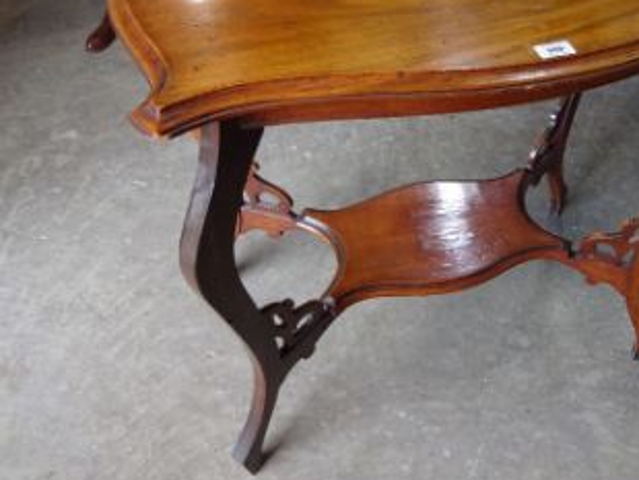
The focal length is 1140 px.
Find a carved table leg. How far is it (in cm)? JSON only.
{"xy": [227, 287], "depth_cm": 143.8}
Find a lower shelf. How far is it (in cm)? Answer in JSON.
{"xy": [433, 237], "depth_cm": 179.2}
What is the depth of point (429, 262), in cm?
174.7
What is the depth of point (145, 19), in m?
1.33
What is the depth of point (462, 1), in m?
1.42
